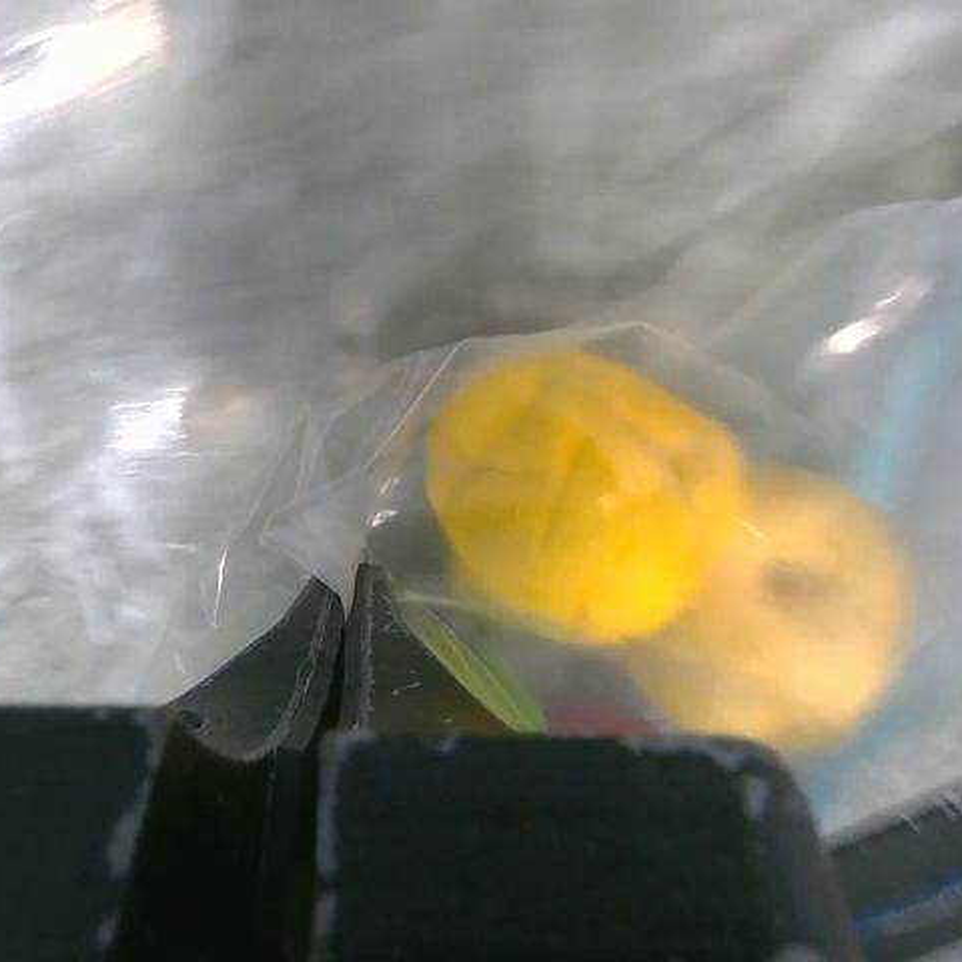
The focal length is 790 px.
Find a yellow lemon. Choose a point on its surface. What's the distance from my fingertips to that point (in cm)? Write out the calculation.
Where the fingertips would meet: at (356, 579), depth ≈ 14.9 cm
Yellow lemon: at (584, 492), depth ≈ 19.8 cm
Forward = object depth − fingertip depth = 19.8 − 14.9 = 4.9 cm
Right of the fingertips ≈ 5.5 cm
Down from the fingertips ≈ -1.6 cm
Straight-line distance = √(forward² + right² + down²) = √(4.9² + 5.5² + (-1.6)²) = 7.5 cm
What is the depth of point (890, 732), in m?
0.31
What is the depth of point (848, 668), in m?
0.28
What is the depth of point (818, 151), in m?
0.19
